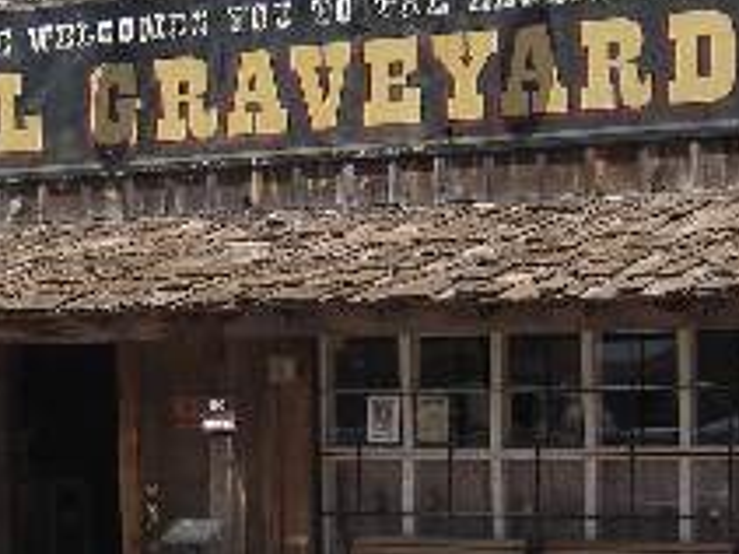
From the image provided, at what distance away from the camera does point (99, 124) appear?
16.7m

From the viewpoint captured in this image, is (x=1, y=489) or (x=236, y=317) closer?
(x=236, y=317)

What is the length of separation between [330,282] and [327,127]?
2.40 metres

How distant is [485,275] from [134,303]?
74.2 inches

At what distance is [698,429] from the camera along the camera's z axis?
14062 millimetres

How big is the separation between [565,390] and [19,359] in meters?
4.03

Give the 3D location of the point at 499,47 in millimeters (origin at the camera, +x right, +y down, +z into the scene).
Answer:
(723, -1280, 15143)

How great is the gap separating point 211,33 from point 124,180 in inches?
42.8

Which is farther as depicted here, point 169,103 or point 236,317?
point 169,103

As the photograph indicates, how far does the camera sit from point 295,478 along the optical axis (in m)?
15.2

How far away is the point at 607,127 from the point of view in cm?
1481

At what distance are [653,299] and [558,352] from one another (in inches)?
87.1

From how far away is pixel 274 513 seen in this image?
50.2ft

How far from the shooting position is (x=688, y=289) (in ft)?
40.0

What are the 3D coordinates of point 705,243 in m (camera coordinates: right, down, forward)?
(1.63, -0.16, 13.11)

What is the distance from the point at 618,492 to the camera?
46.9 ft

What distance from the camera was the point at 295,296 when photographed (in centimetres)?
1337

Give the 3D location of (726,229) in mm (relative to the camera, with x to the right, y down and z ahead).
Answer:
(1761, -233, 13361)

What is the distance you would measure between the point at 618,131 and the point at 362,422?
214cm

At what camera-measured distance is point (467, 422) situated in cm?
1473

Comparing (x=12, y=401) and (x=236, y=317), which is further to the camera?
(x=12, y=401)
